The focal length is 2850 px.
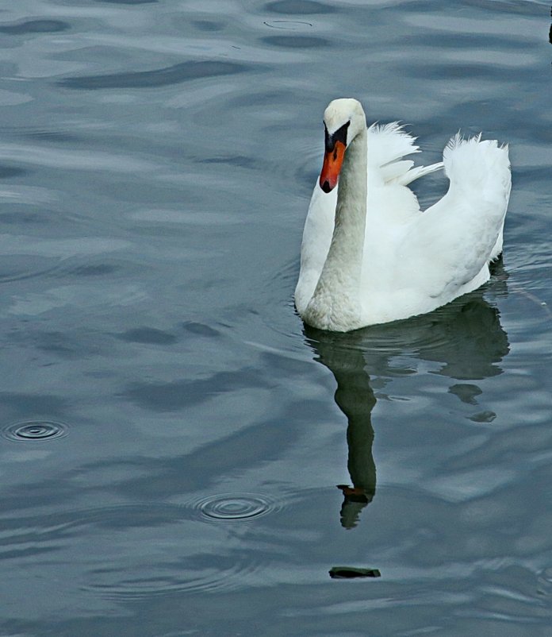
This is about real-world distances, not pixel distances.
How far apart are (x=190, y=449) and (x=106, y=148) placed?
32.4ft

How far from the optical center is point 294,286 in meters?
20.7

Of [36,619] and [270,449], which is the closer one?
[36,619]

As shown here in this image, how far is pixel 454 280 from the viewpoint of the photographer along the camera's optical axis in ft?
65.0

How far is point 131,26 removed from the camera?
3231 centimetres

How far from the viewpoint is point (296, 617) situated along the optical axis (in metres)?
13.0

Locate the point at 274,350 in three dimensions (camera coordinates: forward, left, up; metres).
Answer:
(18.50, 0.01, -0.21)

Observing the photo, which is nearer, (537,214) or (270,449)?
(270,449)

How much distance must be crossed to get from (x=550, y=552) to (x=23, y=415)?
401 centimetres

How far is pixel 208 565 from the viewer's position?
45.1 ft

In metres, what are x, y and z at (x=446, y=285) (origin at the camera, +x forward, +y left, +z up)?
(19.73, -1.19, 0.23)

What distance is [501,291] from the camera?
68.0 feet

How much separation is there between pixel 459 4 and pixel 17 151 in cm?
994

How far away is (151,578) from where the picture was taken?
1356 centimetres

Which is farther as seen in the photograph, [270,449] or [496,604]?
[270,449]

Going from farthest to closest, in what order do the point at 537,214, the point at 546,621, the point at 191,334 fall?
1. the point at 537,214
2. the point at 191,334
3. the point at 546,621

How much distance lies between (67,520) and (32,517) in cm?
19

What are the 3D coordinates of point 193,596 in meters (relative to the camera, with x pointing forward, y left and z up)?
(13.27, 0.39, -1.30)

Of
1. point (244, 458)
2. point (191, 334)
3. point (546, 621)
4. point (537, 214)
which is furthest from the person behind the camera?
point (537, 214)

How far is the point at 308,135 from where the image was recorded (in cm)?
2630

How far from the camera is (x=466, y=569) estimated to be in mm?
13633

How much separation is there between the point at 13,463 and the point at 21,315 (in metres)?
3.85

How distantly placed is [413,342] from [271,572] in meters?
5.46
